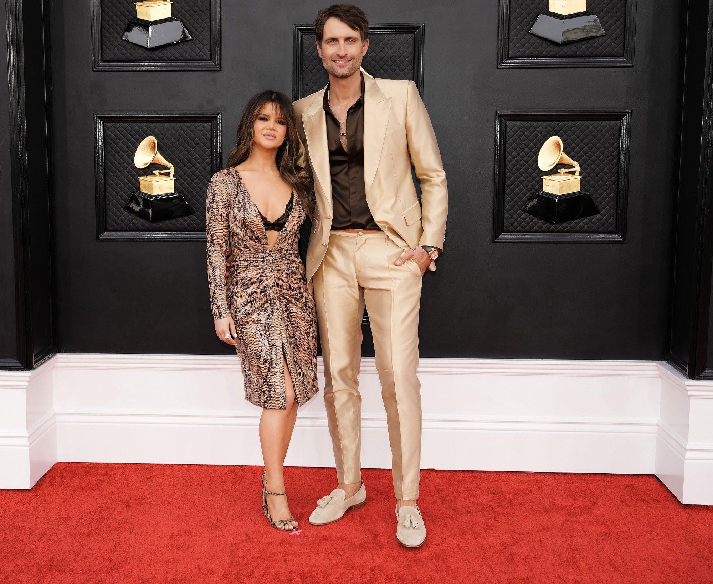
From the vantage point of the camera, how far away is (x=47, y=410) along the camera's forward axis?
134 inches

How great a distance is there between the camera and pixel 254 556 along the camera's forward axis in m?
2.61

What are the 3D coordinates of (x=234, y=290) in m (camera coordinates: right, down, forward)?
(-0.52, -0.01, 2.84)

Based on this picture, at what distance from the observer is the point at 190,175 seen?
3.37 metres

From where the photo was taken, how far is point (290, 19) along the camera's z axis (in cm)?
322

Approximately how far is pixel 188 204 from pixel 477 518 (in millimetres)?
2027

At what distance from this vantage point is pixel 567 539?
274 cm

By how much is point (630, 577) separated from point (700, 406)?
0.97 metres

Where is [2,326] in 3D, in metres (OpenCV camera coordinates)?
(-1.69, 0.16, 3.21)

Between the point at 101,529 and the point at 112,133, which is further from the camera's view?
the point at 112,133

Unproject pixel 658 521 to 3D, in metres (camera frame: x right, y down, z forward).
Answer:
(1.31, 0.99, 2.90)

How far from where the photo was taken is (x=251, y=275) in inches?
111

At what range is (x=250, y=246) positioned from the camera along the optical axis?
2.82m

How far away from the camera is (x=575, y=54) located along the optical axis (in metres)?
3.21

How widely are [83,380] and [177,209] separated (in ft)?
3.33

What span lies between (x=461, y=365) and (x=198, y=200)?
5.12ft

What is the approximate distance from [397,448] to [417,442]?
91 millimetres

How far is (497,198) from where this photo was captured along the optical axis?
330cm

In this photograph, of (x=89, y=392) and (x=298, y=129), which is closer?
(x=298, y=129)

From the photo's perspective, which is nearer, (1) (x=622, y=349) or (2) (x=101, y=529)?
(2) (x=101, y=529)

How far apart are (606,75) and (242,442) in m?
2.56
